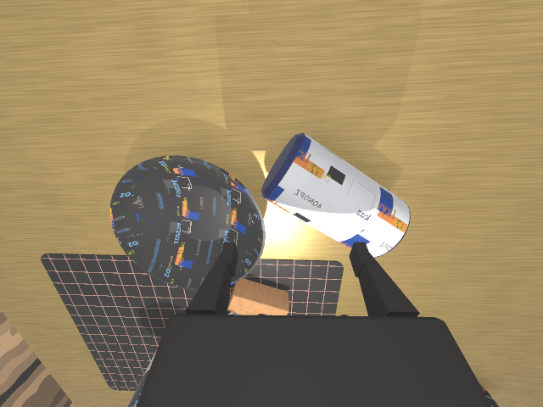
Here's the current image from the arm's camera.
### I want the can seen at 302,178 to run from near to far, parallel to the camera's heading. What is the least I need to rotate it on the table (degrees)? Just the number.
63

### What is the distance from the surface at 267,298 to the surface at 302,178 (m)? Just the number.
0.178

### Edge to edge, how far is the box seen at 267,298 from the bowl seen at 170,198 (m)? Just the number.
0.026

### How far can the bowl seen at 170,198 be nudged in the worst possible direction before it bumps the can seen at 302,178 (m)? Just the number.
0.007

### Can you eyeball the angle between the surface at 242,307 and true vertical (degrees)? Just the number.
90

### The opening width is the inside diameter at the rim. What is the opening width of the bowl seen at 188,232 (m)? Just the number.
0.146

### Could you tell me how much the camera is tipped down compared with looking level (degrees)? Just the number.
66

